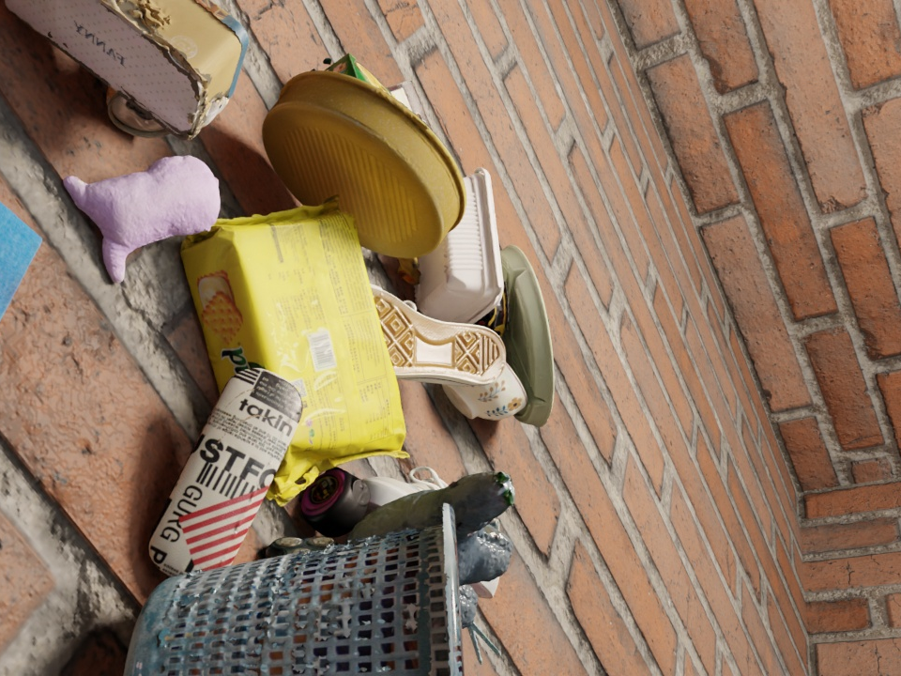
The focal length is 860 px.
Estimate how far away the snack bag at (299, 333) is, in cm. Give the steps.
Opposite edges: (219, 219), (297, 495)
True span ≈ 24.4 cm
Span in pixels = sqrt((297 - 219)^2 + (495 - 219)^2) = 287 px
Depth = focal length * true span / span in pixels = 860 * 24.4 / 287 = 73.1 cm
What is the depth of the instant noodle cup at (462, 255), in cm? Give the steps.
Opposite edges: (477, 168), (476, 322)
True span ≈ 18.1 cm
Span in pixels = sqrt((477 - 476)^2 + (322 - 168)^2) = 154 px
Depth = focal length * true span / span in pixels = 860 * 18.1 / 154 = 101.1 cm
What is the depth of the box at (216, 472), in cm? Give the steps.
Opposite edges: (273, 373), (171, 576)
True span ≈ 16.4 cm
Span in pixels = sqrt((273 - 171)^2 + (576 - 373)^2) = 227 px
Depth = focal length * true span / span in pixels = 860 * 16.4 / 227 = 62.1 cm
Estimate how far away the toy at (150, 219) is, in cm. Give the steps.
Opposite edges: (97, 227), (211, 170)
True span ≈ 9.6 cm
Span in pixels = sqrt((211 - 97)^2 + (227 - 170)^2) = 127 px
Depth = focal length * true span / span in pixels = 860 * 9.6 / 127 = 65.0 cm
